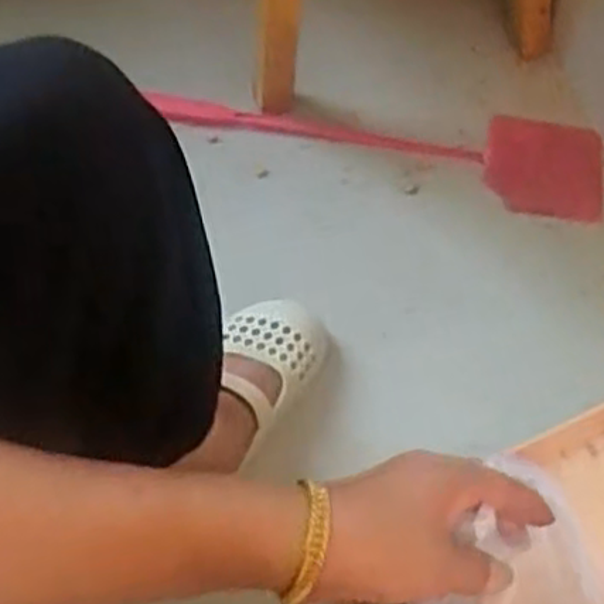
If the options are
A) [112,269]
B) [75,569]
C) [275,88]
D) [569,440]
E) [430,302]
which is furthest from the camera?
[275,88]

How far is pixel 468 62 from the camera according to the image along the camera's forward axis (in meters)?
0.976

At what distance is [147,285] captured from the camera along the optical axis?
473 millimetres

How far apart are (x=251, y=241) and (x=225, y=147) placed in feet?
0.398

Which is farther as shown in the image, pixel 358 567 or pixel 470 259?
pixel 470 259

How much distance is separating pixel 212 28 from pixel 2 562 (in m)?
0.669

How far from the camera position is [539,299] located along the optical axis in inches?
32.90

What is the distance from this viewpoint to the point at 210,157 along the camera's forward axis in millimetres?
918

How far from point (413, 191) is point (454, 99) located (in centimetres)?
12.9

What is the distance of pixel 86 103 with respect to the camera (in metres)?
0.403

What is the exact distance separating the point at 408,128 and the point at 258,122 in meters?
0.163

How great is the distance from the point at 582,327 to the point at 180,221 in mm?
504

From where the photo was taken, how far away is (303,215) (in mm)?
889

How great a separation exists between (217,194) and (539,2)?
41.5cm

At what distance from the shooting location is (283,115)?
95.3 centimetres

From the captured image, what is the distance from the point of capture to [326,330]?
813 mm

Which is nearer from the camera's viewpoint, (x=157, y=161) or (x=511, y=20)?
(x=157, y=161)

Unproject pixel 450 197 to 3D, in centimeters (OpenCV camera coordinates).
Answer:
(15.2, -10.7, 89.3)

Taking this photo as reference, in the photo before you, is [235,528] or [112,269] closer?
[235,528]

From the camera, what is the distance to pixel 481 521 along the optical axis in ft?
1.481

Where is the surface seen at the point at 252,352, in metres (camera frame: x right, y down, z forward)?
(-0.040, 0.040, 0.782)

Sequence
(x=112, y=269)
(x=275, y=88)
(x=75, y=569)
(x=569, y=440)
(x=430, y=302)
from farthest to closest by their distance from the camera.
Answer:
(x=275, y=88)
(x=430, y=302)
(x=569, y=440)
(x=112, y=269)
(x=75, y=569)

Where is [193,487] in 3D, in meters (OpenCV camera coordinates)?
(-0.044, 0.075, 0.398)
